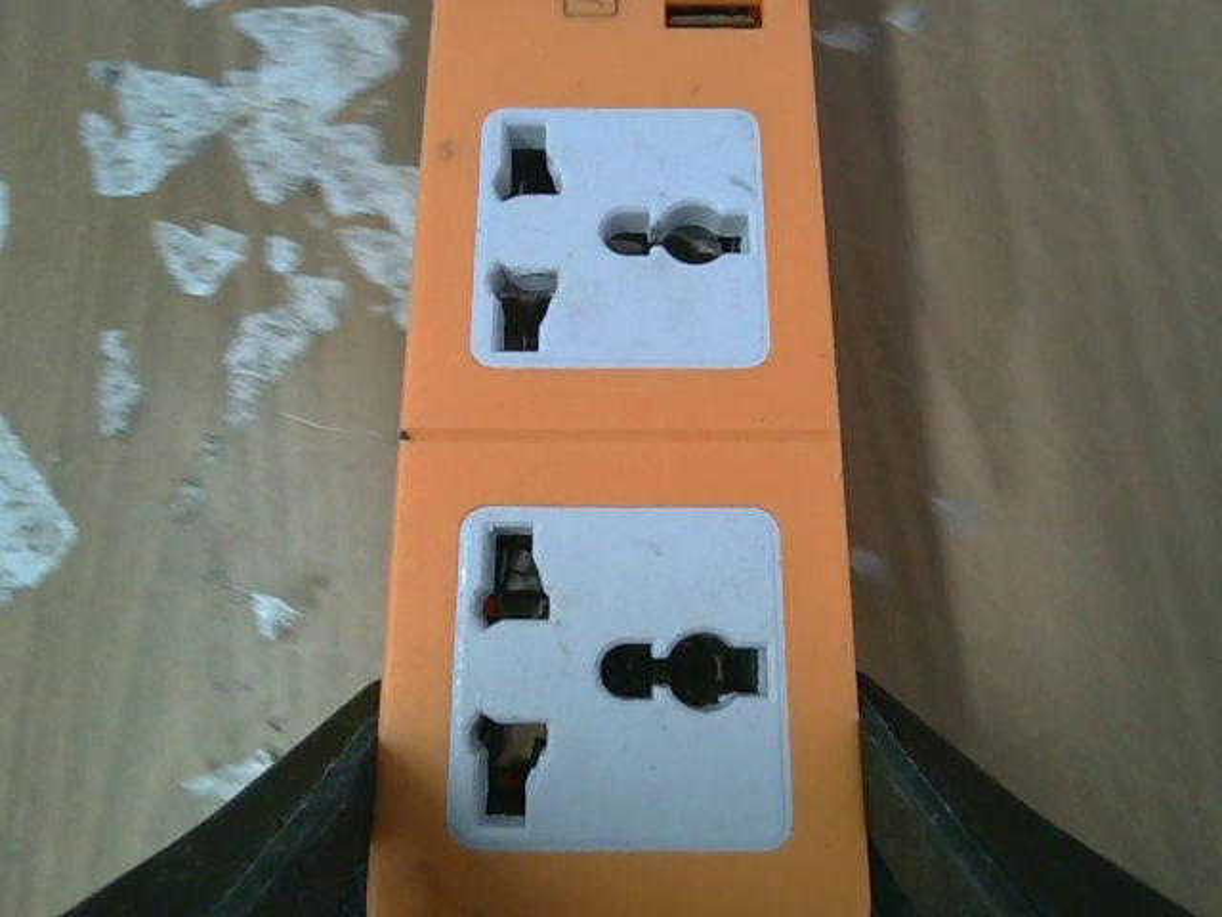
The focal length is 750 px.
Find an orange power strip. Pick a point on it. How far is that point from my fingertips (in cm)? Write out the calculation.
Where the fingertips would meet: pixel (617, 718), depth ≈ 9.6 cm
Orange power strip: pixel (617, 726), depth ≈ 7.6 cm
Forward = object depth - fingertip depth = 7.6 - 9.6 = -2.0 cm
Right of the fingertips ≈ 0.0 cm
Down from the fingertips ≈ -0.6 cm
Distance = sqrt(forward^2 + right^2 + down^2) = sqrt((-2.0)^2 + 0.0^2 + (-0.6)^2) = 2.1 cm
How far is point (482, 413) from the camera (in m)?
0.084
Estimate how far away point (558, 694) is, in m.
0.077
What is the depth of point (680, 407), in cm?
8.4
